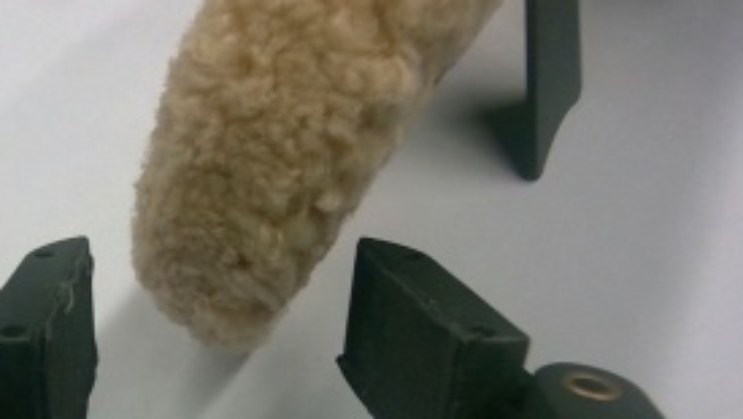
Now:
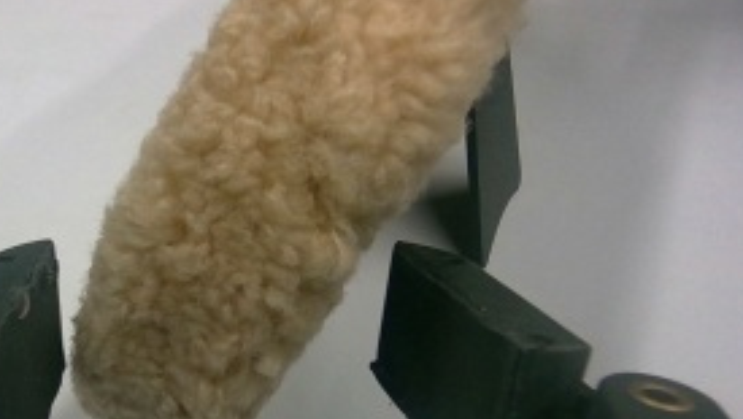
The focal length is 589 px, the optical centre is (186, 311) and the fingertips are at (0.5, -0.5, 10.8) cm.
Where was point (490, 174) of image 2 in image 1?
[548, 82]
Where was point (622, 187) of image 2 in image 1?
[694, 97]
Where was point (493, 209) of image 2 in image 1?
[549, 121]
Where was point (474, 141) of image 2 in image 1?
[534, 48]
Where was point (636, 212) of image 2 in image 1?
[707, 121]
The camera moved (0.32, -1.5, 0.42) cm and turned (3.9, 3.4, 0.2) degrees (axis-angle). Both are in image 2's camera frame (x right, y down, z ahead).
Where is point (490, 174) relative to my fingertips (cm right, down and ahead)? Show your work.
Same point in image 1: (548, 82)
Lens distortion: small
Corrected for the turn = (548, 82) rotated by (-3.9, -3.4, -0.2) degrees = (493, 133)
Disparity in y = 133 − 174 = -41 px
Pixels from centre = 133 − 311 = -178 px
Depth = (focal length × move down − pixels from centre × move ahead) ÷ disparity = (589 × (-1.5) − (-178) × 0.42) ÷ (-41) = (-883.5 − (-74.76)) ÷ (-41) = -808.74 ÷ (-41) = 19.7 cm
Right of the camera = (x − centre x) × depth ÷ focal length = (490 − 186) × 19.7 ÷ 589 = 10.2 cm
Down from the camera = (y − centre y) × depth ÷ focal length = (174 − 311) × 19.7 ÷ 589 = -4.6 cm
Offset = (right, down, depth) − fingertips = (10.2, -4.6, 19.7) − (0.5, -0.5, 10.8) = (9.7, -4.1, 8.9) cm
Between the fingers? no
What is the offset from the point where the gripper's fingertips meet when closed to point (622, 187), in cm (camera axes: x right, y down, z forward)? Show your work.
Same point in image 1: (694, 97)
Lens distortion: small
Corrected for the turn = (694, 97) rotated by (-3.9, -3.4, -0.2) degrees = (626, 149)
Disparity in y = 149 − 187 = -38 px
Pixels from centre = 149 − 311 = -162 px
Depth = (focal length × move down − pixels from centre × move ahead) ÷ disparity = (589 × (-1.5) − (-162) × 0.42) ÷ (-38) = (-883.5 − (-68.04)) ÷ (-38) = -815.46 ÷ (-38) = 21.5 cm
Right of the camera ≈ 16.1 cm
Down from the camera ≈ -4.6 cm
Offset = (right, down, depth) − fingertips = (16.1, -4.6, 21.5) − (0.5, -0.5, 10.8) = (15.6, -4.1, 10.7) cm
Between the fingers? no
